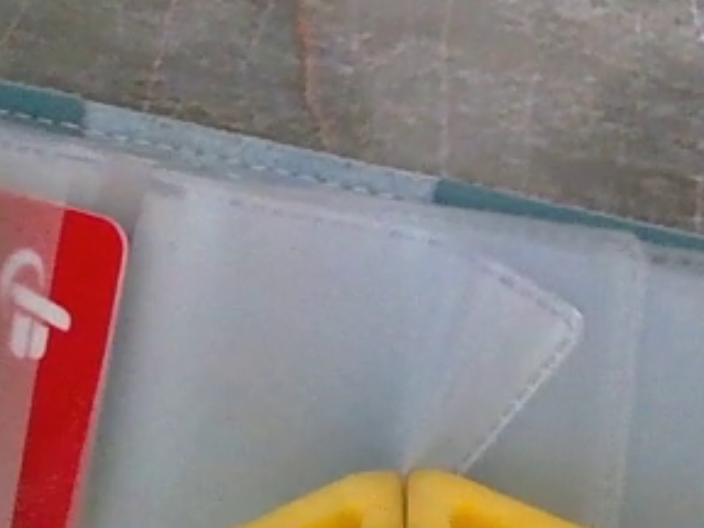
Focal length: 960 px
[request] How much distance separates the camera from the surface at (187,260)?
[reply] I'd say 4.3 inches.
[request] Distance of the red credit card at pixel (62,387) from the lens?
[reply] Approximately 4.5 inches.
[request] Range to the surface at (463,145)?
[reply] Close to 4.0 inches.
